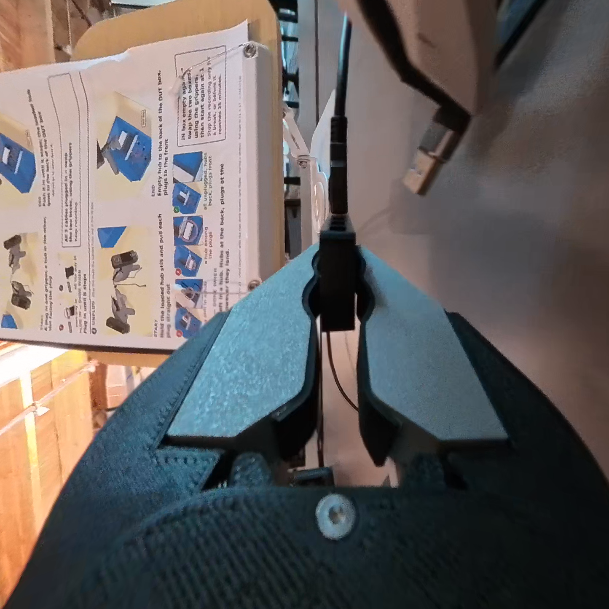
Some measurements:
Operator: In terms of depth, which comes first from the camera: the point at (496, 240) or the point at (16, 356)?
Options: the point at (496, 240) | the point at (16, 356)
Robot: the point at (496, 240)
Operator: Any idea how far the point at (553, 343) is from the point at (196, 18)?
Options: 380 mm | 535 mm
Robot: 380 mm
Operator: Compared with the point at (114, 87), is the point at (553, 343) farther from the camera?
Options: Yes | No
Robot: No
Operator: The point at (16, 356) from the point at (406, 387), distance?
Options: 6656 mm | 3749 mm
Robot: 3749 mm
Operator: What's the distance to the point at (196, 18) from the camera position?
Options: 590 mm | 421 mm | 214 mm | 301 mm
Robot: 301 mm
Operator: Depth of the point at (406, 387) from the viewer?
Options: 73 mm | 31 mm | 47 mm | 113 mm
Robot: 73 mm
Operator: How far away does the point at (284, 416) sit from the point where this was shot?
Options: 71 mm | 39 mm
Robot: 71 mm
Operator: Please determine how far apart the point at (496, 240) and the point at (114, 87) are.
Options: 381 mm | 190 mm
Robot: 381 mm
